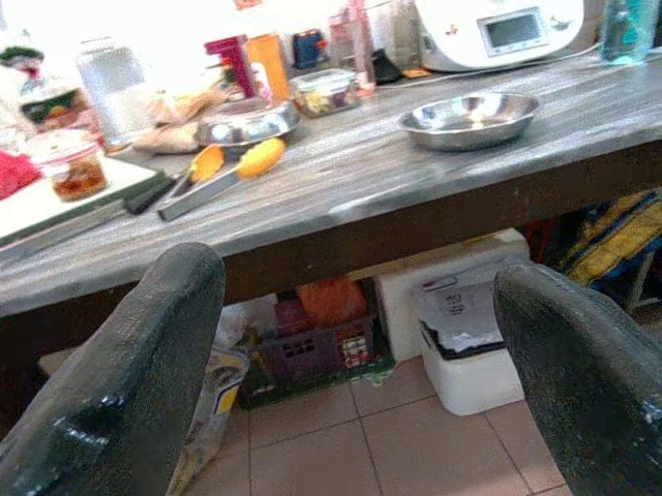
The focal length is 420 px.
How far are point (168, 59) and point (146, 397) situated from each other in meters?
1.028

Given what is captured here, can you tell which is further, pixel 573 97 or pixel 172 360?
pixel 573 97

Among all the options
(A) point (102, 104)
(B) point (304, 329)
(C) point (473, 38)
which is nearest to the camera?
(C) point (473, 38)

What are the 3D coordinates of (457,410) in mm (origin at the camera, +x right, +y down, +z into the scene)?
(275, 377, 940)

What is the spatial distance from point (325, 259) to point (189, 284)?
1.186 feet

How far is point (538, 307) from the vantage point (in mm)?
82

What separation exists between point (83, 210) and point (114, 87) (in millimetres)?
511

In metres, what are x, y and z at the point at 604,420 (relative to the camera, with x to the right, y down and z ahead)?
(0.041, 0.027, 0.064)

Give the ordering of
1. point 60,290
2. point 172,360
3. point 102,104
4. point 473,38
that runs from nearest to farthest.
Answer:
1. point 172,360
2. point 60,290
3. point 473,38
4. point 102,104

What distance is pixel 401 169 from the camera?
0.448 meters

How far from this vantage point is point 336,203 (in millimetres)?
409

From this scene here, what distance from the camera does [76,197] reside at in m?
0.527

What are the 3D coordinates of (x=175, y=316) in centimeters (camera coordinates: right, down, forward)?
(-2.7, 1.2, 7.1)

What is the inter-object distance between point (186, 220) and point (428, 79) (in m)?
0.628

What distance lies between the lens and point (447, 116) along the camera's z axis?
0.543 meters

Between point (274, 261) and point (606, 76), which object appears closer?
point (274, 261)

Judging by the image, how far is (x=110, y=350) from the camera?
62 mm

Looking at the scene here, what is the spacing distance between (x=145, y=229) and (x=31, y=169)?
381mm

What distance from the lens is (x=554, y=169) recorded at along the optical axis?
0.423 m

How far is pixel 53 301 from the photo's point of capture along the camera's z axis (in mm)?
385

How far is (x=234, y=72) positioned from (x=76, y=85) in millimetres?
318

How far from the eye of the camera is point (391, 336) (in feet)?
3.549

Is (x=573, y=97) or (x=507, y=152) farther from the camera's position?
(x=573, y=97)
